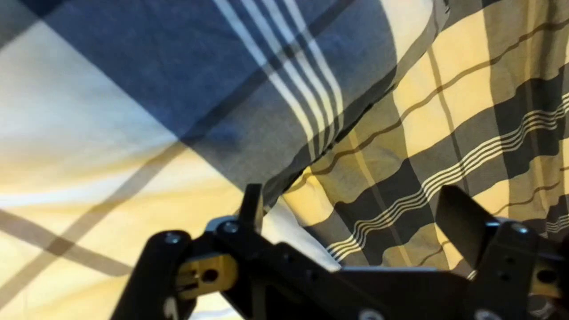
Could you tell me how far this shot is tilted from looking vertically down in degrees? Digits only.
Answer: 31
